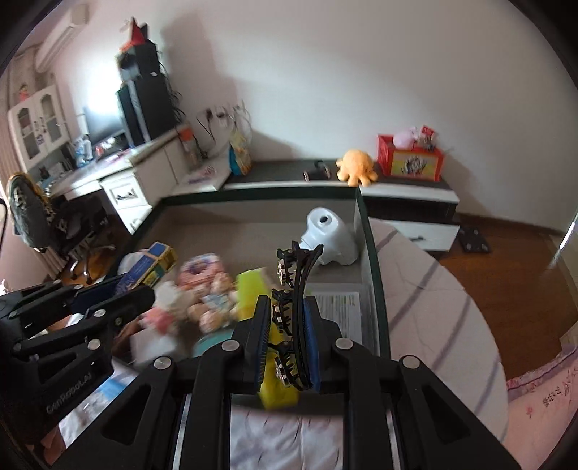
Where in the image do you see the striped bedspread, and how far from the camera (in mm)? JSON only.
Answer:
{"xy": [434, 297], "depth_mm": 189}

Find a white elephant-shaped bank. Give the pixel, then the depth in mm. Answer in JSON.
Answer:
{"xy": [331, 240], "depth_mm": 203}

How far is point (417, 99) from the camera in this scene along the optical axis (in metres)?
0.833

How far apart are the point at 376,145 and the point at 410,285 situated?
1.133m

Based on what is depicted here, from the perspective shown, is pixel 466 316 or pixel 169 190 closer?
pixel 466 316

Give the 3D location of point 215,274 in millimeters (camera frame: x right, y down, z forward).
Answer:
(-68, 26, 210)

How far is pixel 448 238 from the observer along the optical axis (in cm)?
95.7

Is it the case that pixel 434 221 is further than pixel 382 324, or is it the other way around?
pixel 434 221

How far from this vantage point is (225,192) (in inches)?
10.90

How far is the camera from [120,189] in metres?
0.854

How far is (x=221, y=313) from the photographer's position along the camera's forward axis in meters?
0.165

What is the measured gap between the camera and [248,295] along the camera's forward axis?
159mm

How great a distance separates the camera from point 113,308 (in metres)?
0.100

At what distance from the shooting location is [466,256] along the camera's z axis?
1.047 meters

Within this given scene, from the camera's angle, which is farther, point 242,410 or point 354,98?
point 354,98

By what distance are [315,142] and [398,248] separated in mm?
1066

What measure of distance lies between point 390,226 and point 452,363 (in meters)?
0.193

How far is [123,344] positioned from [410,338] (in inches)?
10.67

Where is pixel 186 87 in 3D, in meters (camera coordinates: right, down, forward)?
(-0.566, -0.927, 0.953)
